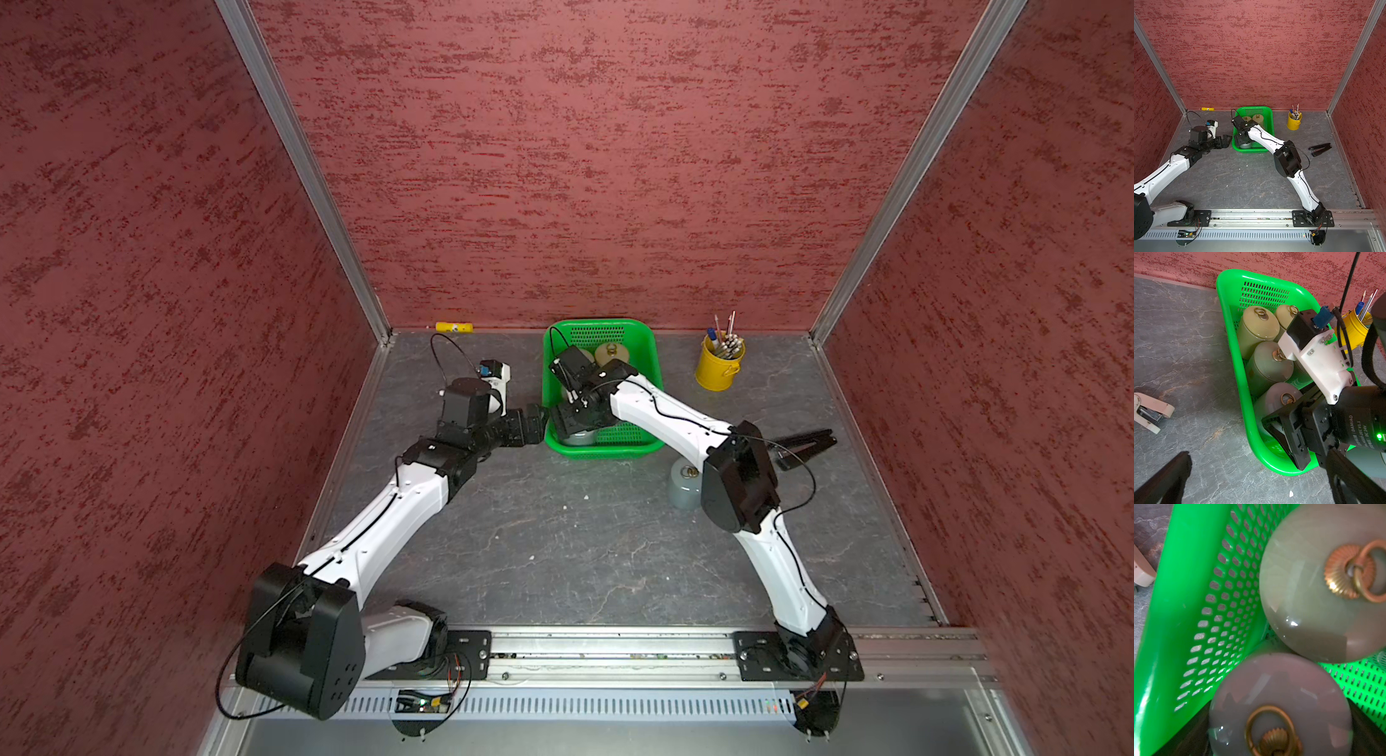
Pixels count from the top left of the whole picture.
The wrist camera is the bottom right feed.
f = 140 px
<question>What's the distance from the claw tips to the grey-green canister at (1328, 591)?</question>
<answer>3 in.</answer>
